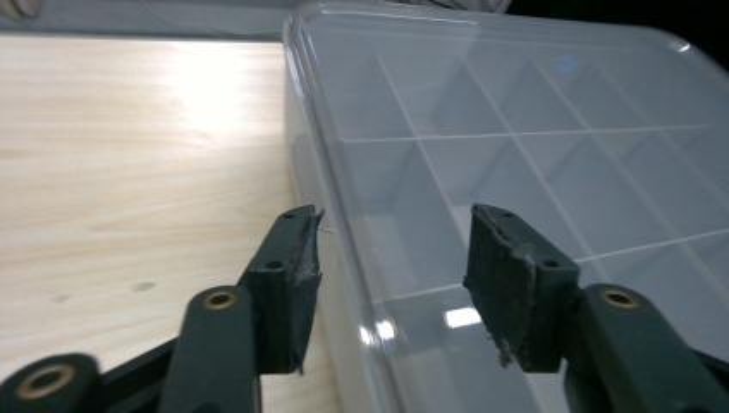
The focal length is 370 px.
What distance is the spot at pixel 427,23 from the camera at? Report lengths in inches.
8.9 inches.
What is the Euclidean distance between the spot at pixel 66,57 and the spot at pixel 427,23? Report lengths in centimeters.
24.0 centimeters.
